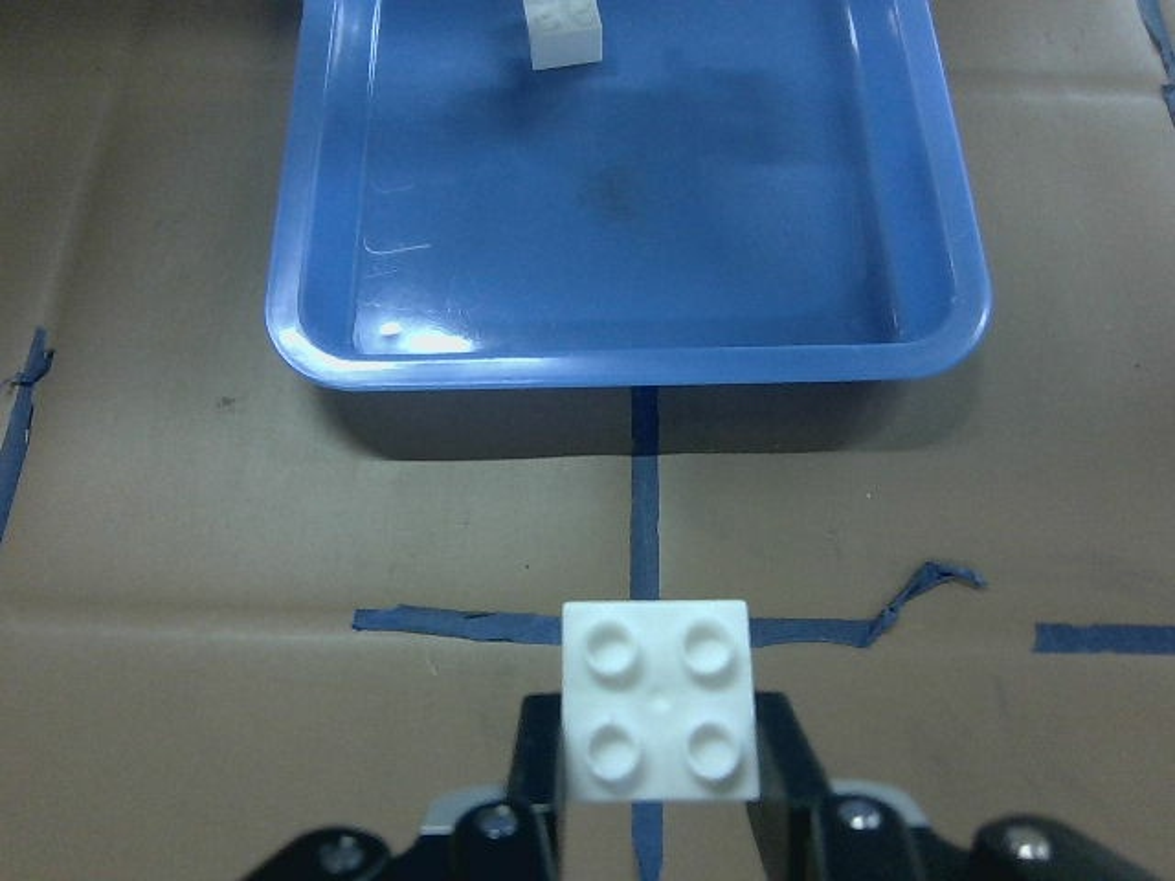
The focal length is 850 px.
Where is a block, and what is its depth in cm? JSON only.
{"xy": [658, 683], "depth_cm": 14.7}
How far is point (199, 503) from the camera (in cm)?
31.4
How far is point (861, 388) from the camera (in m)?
0.327
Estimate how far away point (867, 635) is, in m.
0.293
